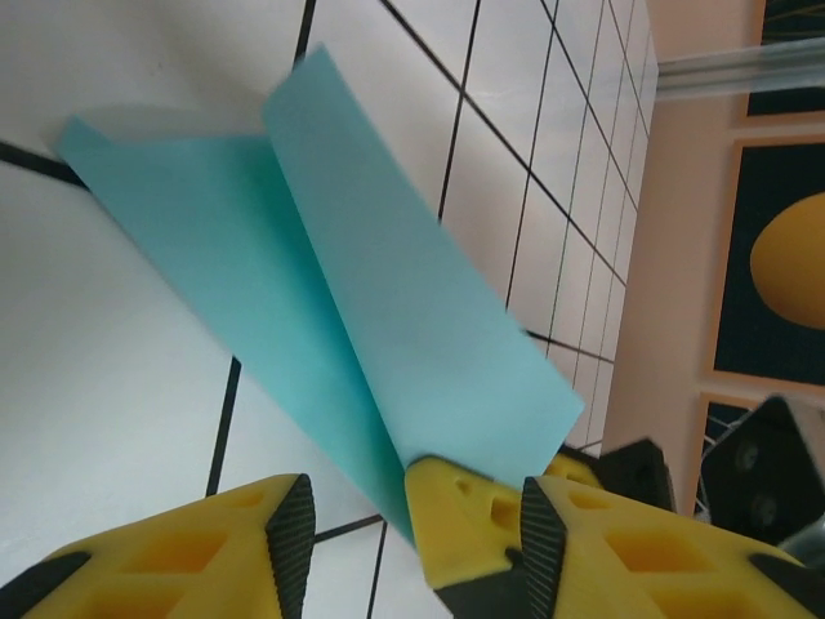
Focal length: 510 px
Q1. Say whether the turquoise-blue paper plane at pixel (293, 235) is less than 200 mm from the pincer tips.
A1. Yes

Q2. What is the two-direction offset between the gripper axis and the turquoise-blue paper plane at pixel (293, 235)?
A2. 37 mm left, 25 mm up

